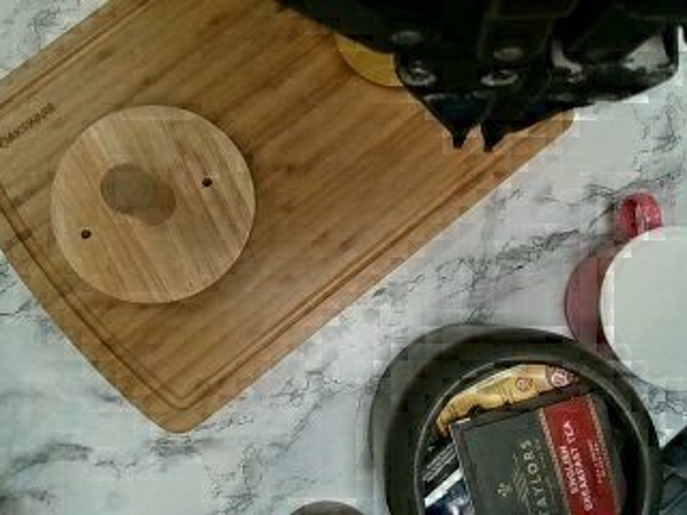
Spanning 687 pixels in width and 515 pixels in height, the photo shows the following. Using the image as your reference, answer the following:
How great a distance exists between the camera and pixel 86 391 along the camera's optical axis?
0.508 m

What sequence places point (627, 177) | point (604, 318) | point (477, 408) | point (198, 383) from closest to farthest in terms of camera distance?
point (477, 408), point (604, 318), point (198, 383), point (627, 177)

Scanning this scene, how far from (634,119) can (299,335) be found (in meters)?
0.321

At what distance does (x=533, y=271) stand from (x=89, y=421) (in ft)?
1.186

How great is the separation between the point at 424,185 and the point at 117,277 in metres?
0.236

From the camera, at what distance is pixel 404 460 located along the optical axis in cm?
38.2

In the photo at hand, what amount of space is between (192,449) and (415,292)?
209mm

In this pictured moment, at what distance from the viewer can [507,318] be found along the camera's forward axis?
523 millimetres

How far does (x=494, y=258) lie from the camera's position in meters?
0.524

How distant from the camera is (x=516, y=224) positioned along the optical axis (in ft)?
1.721

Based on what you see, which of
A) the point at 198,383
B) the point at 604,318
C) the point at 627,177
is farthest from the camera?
the point at 627,177

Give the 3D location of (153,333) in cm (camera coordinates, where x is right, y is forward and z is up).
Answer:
(-14.0, 49.5, -5.6)

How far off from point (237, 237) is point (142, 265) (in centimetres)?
6.9

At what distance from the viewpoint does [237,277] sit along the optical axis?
49.9 centimetres

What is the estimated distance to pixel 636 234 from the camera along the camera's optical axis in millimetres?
491

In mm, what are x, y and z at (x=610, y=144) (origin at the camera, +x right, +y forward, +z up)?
(216, 531, 91)

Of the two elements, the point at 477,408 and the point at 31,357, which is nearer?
the point at 477,408

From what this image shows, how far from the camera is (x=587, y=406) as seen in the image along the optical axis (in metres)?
0.394

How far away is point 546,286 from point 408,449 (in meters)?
0.209

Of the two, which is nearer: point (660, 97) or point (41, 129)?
point (41, 129)

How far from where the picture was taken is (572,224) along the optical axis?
1.731 feet

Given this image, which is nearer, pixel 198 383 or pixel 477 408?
pixel 477 408

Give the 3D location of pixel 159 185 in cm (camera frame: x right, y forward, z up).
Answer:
(-12.0, 43.5, 4.7)
